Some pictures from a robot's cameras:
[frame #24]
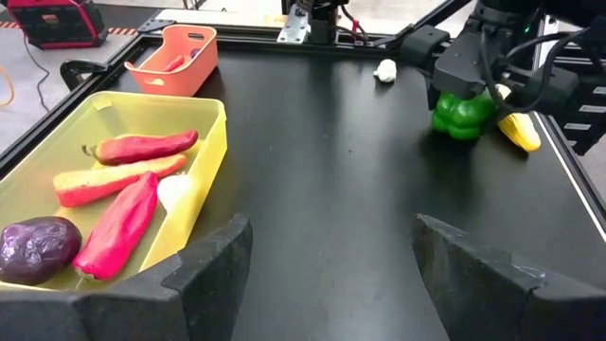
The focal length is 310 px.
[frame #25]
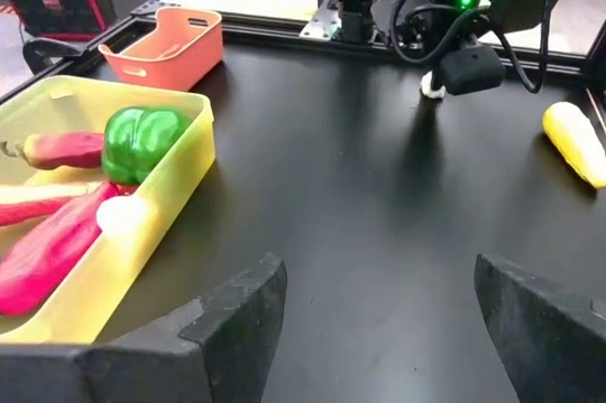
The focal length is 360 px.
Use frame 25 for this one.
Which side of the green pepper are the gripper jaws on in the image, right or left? right
